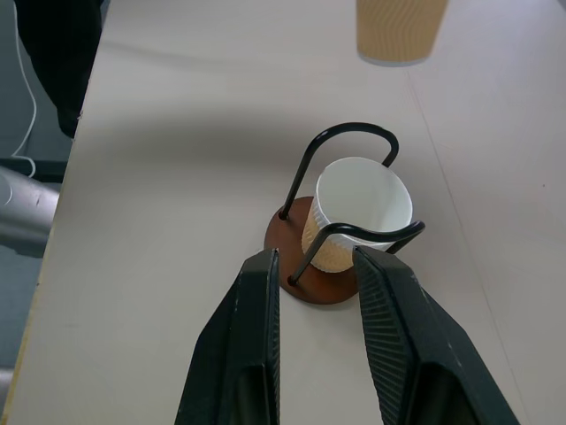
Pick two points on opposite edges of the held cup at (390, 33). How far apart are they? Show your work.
Real span ≈ 5.6 cm
Opposite edges: (356, 33), (438, 33)
Span in pixels = 438 - 356 = 82 px
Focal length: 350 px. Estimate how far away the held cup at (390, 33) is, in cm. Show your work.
Depth = focal length * real span / span in pixels = 350 * 5.6 / 82 = 23.9 cm
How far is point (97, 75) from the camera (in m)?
0.377
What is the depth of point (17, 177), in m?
0.435
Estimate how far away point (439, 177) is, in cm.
40.0
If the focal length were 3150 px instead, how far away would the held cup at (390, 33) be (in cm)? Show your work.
Depth = focal length * real span / span in pixels = 3150 * 5.6 / 82 = 215.1 cm
